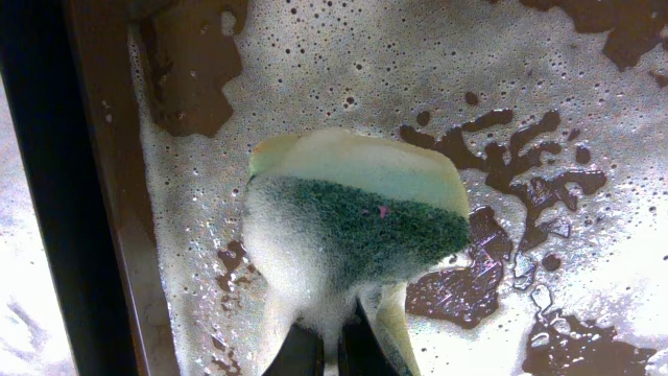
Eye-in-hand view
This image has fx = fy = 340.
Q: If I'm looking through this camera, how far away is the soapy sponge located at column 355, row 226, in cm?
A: 8 cm.
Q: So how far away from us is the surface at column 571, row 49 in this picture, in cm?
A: That's 12 cm.
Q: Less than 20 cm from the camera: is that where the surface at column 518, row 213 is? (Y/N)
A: Y
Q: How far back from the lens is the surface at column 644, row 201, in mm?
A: Maybe 132 mm.
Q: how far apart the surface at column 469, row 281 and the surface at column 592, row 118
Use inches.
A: Roughly 3 in in a straight line.
